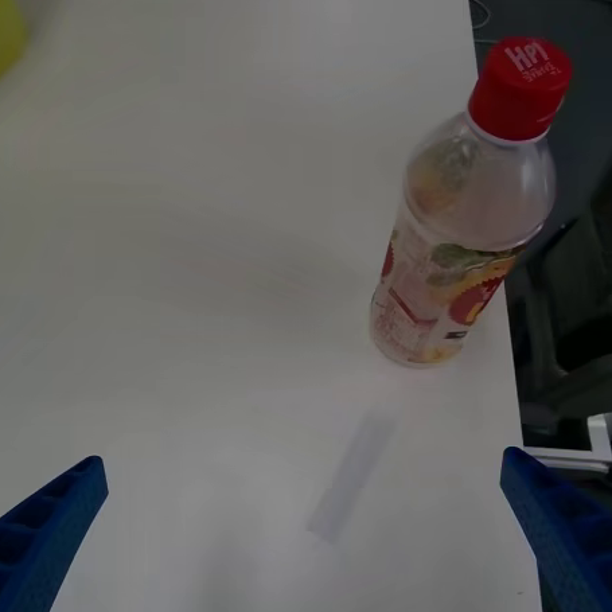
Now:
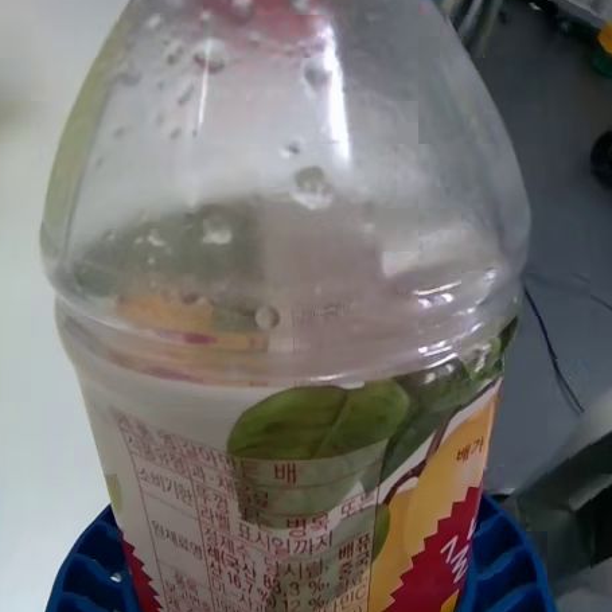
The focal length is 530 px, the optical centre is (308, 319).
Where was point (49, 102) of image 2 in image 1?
out of view
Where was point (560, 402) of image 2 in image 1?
out of view
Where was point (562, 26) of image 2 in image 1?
out of view
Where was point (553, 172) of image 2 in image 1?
out of view
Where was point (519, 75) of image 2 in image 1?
out of view
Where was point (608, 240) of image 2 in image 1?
out of view
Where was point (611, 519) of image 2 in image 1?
out of view
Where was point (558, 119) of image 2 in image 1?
out of view
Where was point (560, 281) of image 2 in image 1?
out of view
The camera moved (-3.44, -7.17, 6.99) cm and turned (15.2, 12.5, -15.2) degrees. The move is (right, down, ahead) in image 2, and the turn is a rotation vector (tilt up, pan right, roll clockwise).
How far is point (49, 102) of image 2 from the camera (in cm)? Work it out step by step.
Match in image 1: out of view, so can't triangulate
Depth by eye ≈ 50.8 cm
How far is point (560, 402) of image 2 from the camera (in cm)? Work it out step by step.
Match in image 1: out of view, so can't triangulate
Depth by eye ≈ 180.8 cm
